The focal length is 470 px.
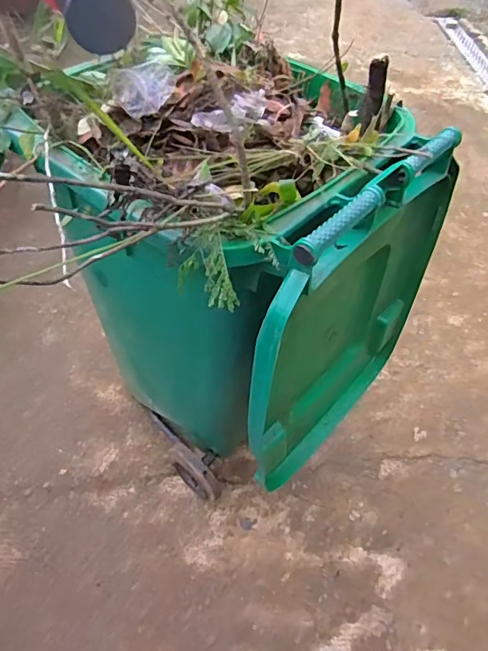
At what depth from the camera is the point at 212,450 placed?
4.312 ft

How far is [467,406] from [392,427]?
11.76 inches

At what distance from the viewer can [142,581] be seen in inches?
48.70

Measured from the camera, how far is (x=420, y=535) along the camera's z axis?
1357mm

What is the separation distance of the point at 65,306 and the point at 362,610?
4.552ft

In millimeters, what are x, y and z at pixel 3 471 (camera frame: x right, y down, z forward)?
(-700, 425, 1370)

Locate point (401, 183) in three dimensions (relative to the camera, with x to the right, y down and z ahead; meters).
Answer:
(0.240, -0.215, 0.706)

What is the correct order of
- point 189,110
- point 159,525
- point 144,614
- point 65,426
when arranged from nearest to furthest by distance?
point 189,110, point 144,614, point 159,525, point 65,426

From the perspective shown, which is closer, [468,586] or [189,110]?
[189,110]

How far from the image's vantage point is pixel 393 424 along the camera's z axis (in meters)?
1.565

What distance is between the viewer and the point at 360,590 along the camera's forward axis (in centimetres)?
126.1

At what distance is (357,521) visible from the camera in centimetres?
135.9

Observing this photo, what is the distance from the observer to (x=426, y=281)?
1.994 m

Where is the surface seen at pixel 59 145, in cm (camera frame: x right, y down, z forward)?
(-28.7, -28.0, 72.2)

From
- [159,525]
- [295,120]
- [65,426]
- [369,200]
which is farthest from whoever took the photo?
[65,426]

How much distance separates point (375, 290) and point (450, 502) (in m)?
0.816

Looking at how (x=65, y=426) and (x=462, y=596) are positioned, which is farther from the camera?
(x=65, y=426)

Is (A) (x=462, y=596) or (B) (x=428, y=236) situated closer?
(B) (x=428, y=236)

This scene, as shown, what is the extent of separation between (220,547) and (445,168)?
1090 millimetres

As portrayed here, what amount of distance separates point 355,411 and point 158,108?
1.193 metres

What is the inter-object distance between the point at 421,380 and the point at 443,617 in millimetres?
722

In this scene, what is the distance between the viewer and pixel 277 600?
1.250 meters

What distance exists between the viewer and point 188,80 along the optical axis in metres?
0.752
